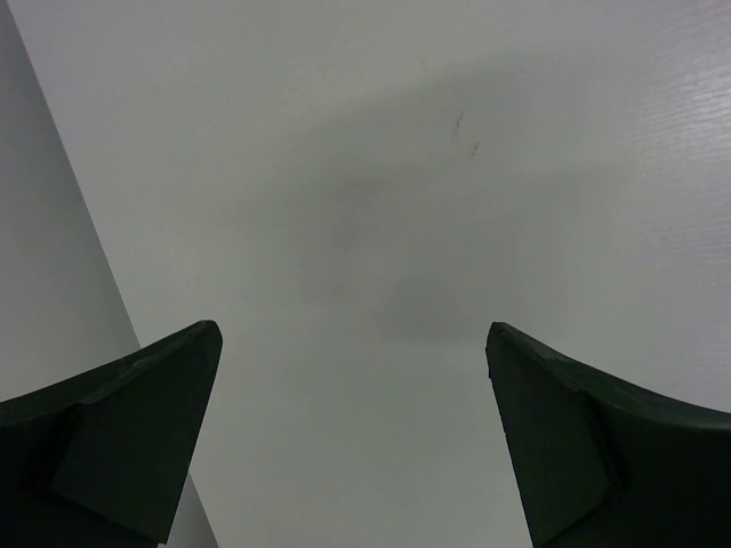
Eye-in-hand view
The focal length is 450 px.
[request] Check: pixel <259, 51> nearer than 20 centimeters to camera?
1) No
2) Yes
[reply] 1)
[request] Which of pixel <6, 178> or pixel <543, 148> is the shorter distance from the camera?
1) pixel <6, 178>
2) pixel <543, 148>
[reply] 2)
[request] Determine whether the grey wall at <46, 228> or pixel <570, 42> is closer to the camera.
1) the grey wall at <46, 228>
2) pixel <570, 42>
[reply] 2)
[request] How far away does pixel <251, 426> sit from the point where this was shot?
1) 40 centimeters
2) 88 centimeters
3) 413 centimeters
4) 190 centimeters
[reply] 1)
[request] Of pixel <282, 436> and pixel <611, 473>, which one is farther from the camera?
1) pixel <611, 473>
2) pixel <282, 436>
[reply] 2)
